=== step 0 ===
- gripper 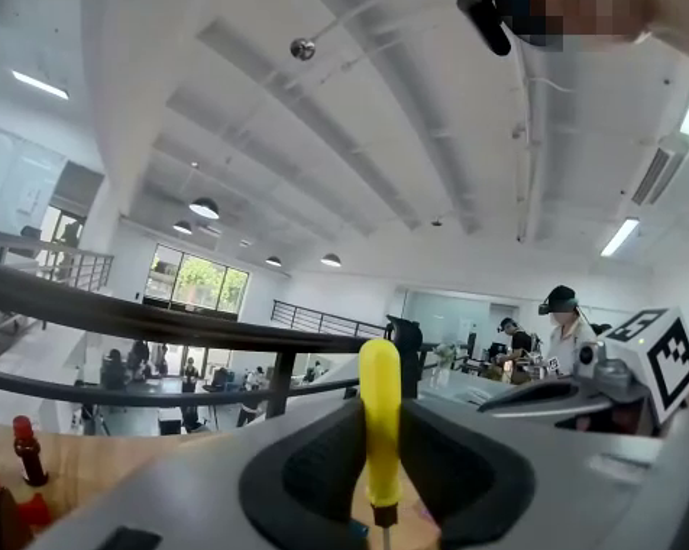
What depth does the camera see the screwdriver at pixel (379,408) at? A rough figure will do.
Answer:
0.1 m
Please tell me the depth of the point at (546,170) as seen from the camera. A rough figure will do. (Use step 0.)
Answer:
2.1 m
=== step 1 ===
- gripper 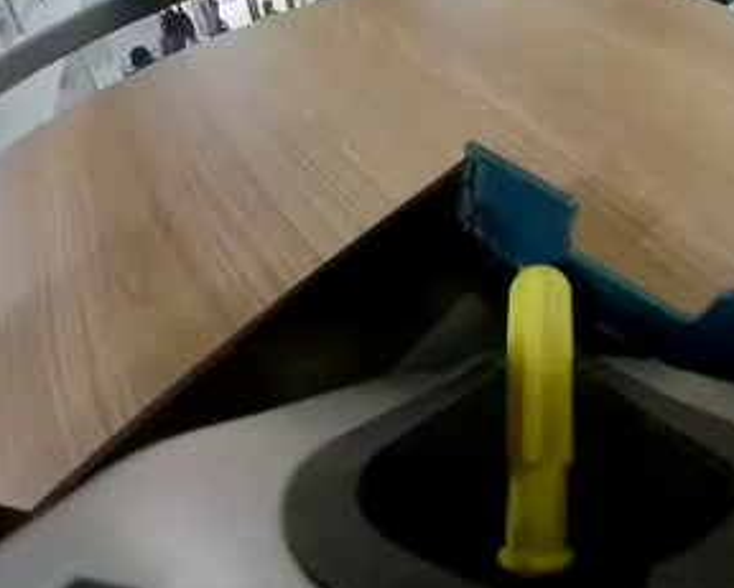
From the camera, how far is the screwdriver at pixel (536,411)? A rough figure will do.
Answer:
0.1 m
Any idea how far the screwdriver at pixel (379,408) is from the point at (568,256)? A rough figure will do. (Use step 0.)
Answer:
5.5 m
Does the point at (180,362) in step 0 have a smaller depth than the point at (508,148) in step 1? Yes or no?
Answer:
no
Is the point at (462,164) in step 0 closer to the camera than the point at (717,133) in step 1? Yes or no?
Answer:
no
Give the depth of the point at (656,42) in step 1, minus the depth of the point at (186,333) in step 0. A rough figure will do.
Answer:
-0.3 m
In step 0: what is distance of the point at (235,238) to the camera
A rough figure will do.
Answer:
6.5 m
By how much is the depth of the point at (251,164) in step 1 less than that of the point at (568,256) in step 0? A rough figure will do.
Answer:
2.9 m
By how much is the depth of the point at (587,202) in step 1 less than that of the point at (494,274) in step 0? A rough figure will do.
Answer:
3.9 m
